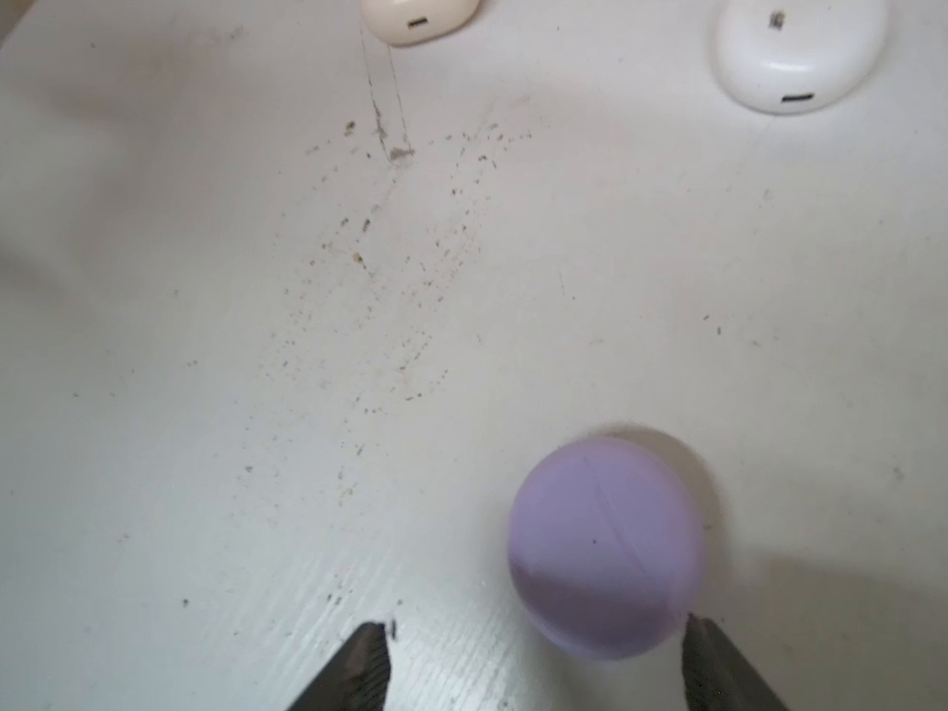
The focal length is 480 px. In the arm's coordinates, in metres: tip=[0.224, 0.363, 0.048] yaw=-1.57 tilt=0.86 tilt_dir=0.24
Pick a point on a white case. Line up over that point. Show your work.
White case: pixel (799, 29)
Where the gripper would land: (555, 639)
Gap right in the picture ~ 0.078 m
Gap up in the picture ~ 0.160 m
Picture right, in the arm's axes = (cos(yaw), sin(yaw)) = (cos(-1.57), sin(-1.57)) = (0.001, -1.000)
Picture up, in the arm's axes = (-sin(yaw), cos(yaw)) = (1.000, 0.001)
Move = gap right * picture right + gap up * picture up = 0.078 * (0.001, -1.000) + 0.160 * (1.000, 0.001) = (0.160, -0.078) m
New position = tip + move = (0.224, 0.363) + (0.160, -0.078) = (0.384, 0.285) m
Length of the move = sqrt(0.160**2 + (-0.078)**2) = 0.178 m
Lined up before the move (within 0.02 m)? 0.178 >= 0.02, so no
